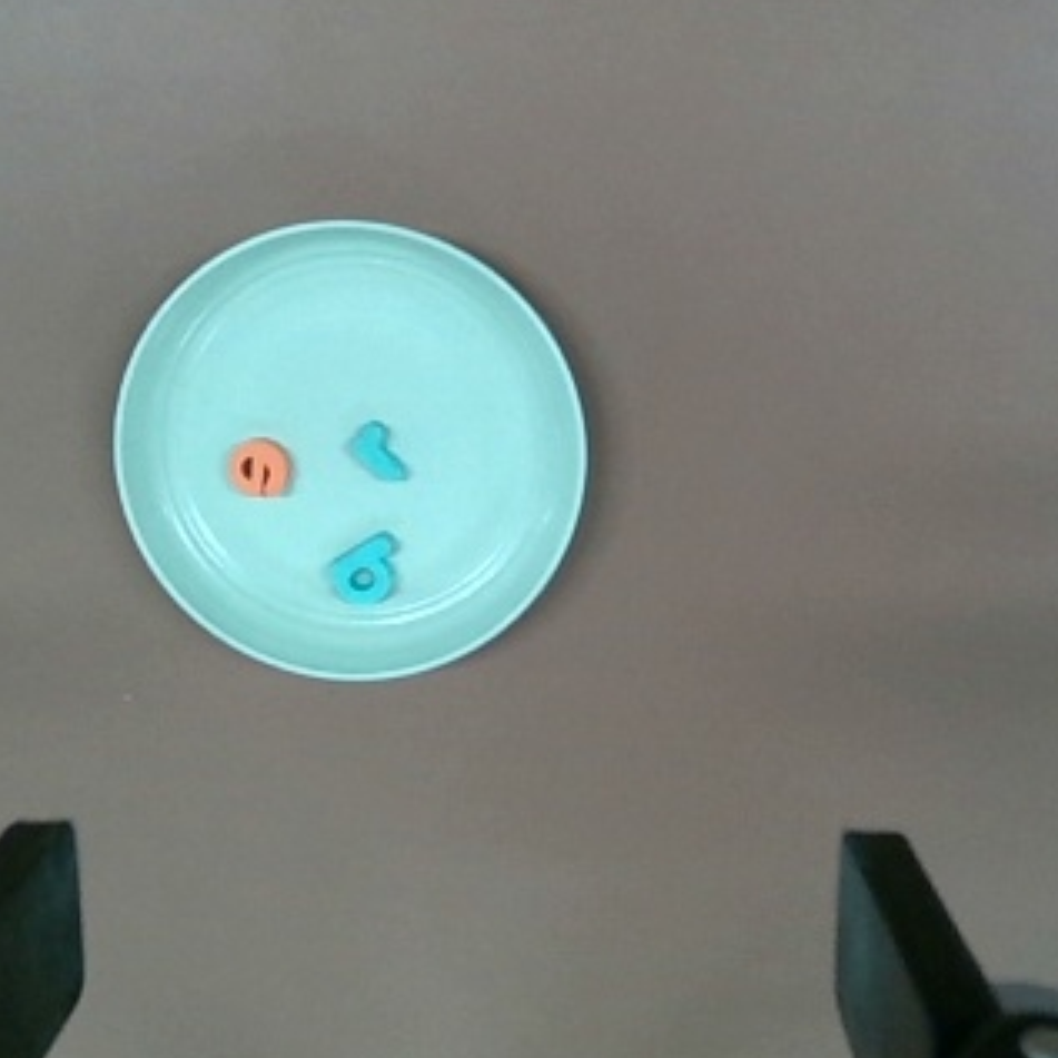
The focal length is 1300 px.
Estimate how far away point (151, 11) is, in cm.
53.6
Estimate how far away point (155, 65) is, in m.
0.540
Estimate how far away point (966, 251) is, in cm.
54.6
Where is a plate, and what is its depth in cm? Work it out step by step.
Location: (352, 415)
Endpoints: (115, 450), (585, 450)
Span in the image = 585 - 115 = 470 px
True span ≈ 19.8 cm
Depth = focal length * true span / span in the image = 1300 * 19.8 / 470 = 54.8 cm
